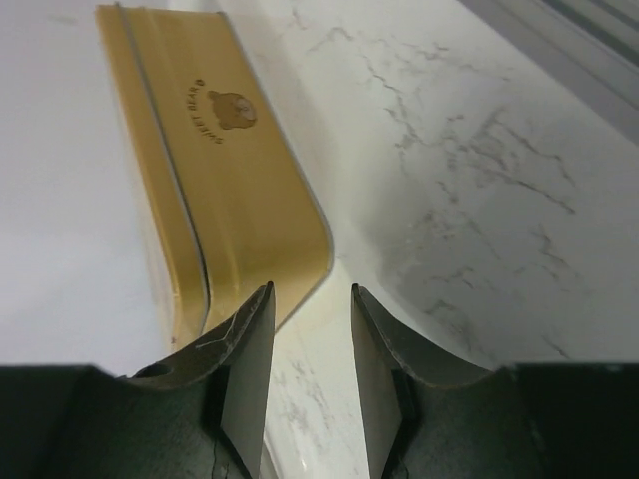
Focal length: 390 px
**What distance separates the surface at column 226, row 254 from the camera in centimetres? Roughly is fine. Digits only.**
16

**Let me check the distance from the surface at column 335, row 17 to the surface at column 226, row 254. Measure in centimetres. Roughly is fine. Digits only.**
10

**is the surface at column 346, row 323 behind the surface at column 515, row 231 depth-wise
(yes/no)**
Yes

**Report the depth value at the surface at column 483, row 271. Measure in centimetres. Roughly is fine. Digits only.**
11

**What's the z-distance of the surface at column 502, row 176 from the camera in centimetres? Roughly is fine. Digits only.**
10

